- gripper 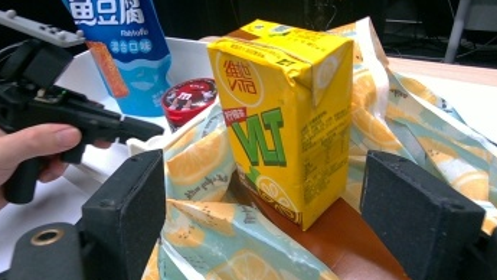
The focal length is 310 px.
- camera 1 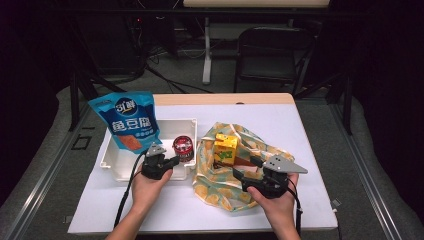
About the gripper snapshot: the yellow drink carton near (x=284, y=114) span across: 0.07 meters
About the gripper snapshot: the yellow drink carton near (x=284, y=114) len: 0.11 meters
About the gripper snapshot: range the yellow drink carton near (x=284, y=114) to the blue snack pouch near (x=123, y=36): 0.30 meters
